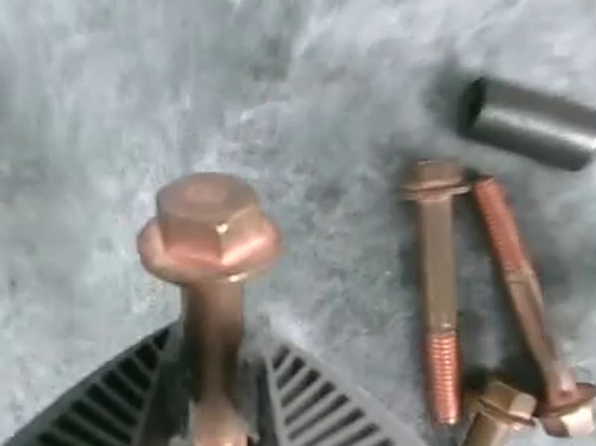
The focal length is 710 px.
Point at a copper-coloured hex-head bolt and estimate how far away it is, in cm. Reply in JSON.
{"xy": [435, 180], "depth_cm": 19.3}
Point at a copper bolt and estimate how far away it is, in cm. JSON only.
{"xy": [212, 235], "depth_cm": 10.5}
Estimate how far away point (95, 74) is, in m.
0.197
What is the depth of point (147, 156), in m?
0.199
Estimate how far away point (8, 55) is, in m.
0.196
